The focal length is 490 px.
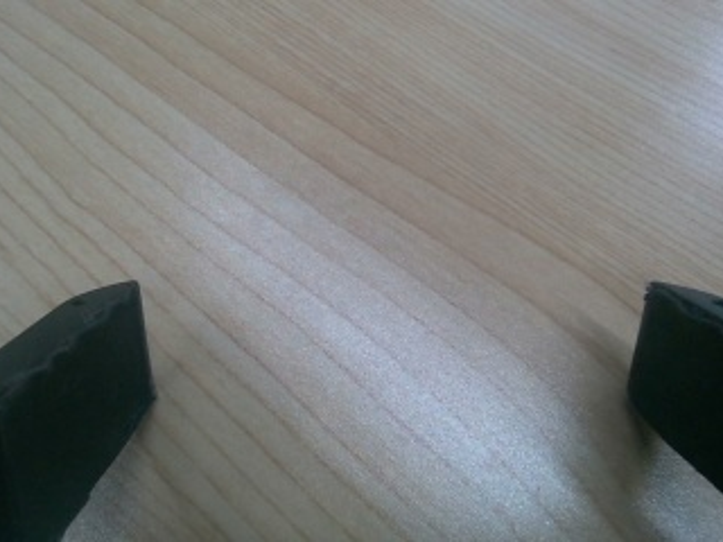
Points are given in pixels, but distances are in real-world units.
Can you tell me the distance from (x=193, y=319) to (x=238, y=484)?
34 mm

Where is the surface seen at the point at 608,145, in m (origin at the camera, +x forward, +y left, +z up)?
(0.126, -0.062, 0.032)

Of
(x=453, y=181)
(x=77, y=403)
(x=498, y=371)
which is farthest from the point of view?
(x=453, y=181)

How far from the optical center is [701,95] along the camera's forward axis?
134 millimetres

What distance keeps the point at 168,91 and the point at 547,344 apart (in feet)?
0.37

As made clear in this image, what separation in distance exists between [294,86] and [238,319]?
0.07 m

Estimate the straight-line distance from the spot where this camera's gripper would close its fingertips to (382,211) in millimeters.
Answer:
20

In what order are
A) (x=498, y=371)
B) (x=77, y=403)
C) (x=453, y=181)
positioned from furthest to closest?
1. (x=453, y=181)
2. (x=498, y=371)
3. (x=77, y=403)

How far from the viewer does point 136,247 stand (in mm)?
109

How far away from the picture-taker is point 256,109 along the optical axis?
128 millimetres

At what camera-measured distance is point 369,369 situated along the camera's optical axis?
98 mm

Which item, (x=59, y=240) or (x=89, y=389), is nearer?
(x=89, y=389)

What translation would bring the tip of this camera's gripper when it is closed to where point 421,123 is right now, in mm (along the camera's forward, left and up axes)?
(14, -10, 45)

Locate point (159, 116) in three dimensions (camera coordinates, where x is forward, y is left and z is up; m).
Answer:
(0.126, 0.053, 0.040)

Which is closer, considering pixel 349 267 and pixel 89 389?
pixel 89 389

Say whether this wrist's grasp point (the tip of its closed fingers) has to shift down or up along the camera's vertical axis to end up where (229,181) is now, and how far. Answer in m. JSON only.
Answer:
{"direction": "up", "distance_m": 0.028}

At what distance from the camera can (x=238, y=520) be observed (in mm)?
86

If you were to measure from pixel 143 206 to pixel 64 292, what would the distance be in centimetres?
2.6

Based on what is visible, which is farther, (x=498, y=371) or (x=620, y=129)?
(x=620, y=129)

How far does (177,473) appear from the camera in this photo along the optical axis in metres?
0.09

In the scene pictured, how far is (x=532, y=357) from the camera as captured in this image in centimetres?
10.0

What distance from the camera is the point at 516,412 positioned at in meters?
0.10

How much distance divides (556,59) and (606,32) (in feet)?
0.07

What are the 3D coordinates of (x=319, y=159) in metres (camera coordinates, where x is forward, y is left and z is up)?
(0.121, 0.010, 0.028)

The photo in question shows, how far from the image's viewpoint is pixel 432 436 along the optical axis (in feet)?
0.30

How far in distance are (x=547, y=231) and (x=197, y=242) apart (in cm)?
8.0

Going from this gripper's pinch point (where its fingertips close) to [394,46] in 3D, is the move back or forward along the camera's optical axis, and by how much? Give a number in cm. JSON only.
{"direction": "forward", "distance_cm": 2.7}
